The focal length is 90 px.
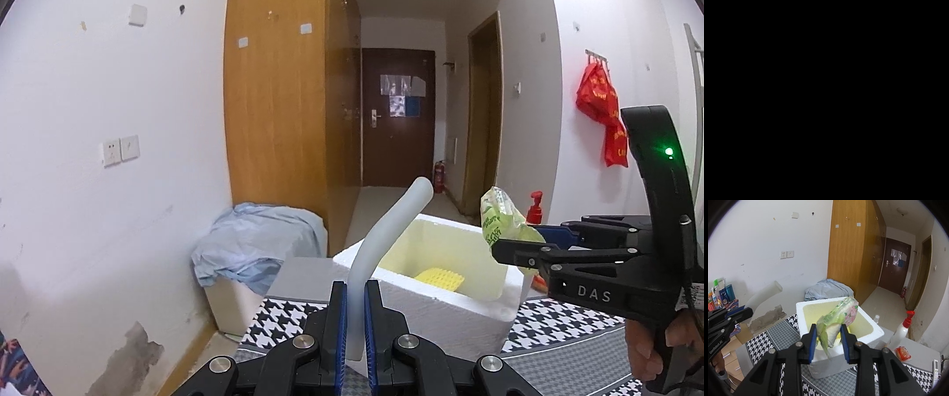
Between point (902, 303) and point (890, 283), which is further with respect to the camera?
point (890, 283)

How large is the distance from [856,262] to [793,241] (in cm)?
88.4

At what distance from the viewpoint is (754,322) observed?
831 mm

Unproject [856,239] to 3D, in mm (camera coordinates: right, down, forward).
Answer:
(391, -869, 1019)

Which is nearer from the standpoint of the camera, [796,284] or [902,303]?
[796,284]

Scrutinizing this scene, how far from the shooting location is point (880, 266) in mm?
2650

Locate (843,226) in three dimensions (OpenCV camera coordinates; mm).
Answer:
(221, -1146, 1028)

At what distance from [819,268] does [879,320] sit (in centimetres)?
145.7

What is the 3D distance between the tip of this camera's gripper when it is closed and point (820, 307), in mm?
148

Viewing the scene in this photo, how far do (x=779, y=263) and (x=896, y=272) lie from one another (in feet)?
11.92

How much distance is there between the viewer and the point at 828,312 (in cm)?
29.1

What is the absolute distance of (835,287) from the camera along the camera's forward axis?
1369mm

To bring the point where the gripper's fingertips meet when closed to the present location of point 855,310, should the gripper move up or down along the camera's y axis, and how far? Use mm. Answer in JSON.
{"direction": "up", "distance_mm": 25}

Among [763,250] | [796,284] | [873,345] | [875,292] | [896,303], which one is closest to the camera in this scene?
[873,345]

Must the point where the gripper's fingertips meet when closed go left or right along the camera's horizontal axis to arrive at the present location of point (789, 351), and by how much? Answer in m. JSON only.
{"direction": "left", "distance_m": 0.035}

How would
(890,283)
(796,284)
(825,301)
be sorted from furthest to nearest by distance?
1. (890,283)
2. (796,284)
3. (825,301)

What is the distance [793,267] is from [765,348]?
1009mm

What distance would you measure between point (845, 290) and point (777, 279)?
924 mm

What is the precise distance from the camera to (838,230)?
3.620 ft

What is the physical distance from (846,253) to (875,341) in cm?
133.4

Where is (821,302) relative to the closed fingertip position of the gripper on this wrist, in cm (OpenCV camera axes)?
(-2.2, -3.6, 13.9)

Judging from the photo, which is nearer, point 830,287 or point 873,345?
point 873,345

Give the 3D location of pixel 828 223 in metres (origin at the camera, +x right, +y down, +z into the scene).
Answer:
(0.003, -1.268, 1.079)

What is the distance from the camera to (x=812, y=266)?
1276 mm

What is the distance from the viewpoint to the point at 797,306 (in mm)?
239

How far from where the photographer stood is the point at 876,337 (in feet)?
0.53

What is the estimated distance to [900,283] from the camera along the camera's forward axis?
8.780ft
